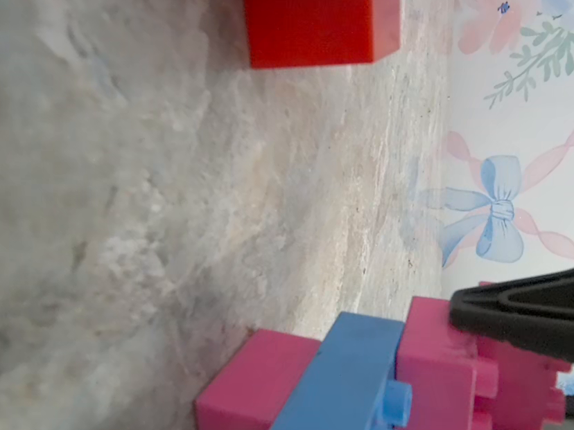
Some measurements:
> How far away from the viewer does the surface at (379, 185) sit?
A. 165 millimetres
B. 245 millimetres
B. 245 millimetres
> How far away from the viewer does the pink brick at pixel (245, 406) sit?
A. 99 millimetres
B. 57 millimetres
A. 99 millimetres
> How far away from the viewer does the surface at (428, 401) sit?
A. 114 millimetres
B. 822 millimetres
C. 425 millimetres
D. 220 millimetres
A. 114 millimetres
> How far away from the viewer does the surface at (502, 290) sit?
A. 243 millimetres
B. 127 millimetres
B. 127 millimetres
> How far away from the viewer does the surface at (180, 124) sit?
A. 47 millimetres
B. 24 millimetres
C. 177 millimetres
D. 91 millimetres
D. 91 millimetres
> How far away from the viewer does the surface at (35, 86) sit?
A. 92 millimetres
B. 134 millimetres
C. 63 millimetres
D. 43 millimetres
C. 63 millimetres
